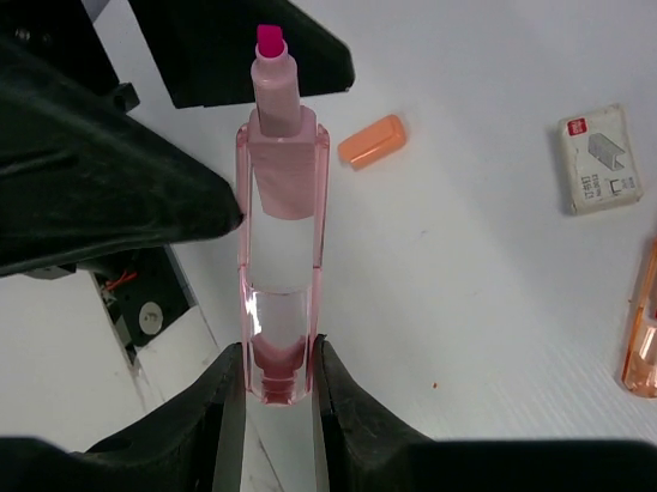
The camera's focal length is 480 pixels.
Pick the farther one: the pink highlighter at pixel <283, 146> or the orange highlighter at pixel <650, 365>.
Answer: the orange highlighter
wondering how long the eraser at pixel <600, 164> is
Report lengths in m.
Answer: 0.052 m
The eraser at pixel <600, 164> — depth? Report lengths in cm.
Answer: 24.7 cm
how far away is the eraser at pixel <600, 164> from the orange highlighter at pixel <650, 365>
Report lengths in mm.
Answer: 106 mm
